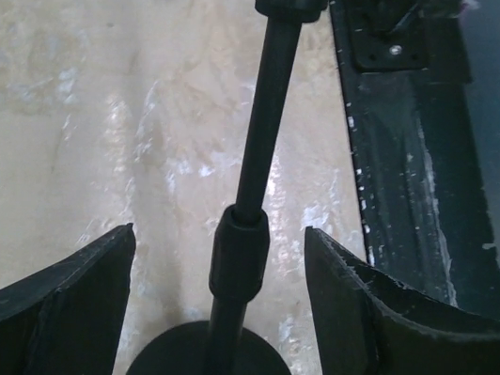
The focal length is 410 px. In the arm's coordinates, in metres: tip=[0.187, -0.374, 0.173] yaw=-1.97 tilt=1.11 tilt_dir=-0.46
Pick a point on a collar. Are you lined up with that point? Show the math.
Collar: at (240, 257)
Going straight down, the gripper lands at: (214, 241)
Offset right in the image ≈ 0.010 m
Offset up in the image ≈ -0.006 m
Image right, in the arm's axes = (cos(yaw), sin(yaw)) = (cos(-1.97), sin(-1.97)) = (-0.389, -0.921)
Image up, in the arm's axes = (-sin(yaw), cos(yaw)) = (0.921, -0.389)
Move = offset right · image right + offset up · image up = 0.010 · (-0.389, -0.921) + (-0.006) · (0.921, -0.389) = (-0.009, -0.007) m
Goal = tip + move = (0.187, -0.374) + (-0.009, -0.007) = (0.178, -0.381) m
Distance to move = √((-0.009)² + (-0.007)²) = 0.011 m
Lined up (within 0.02 m)? 0.011 < 0.02, so yes
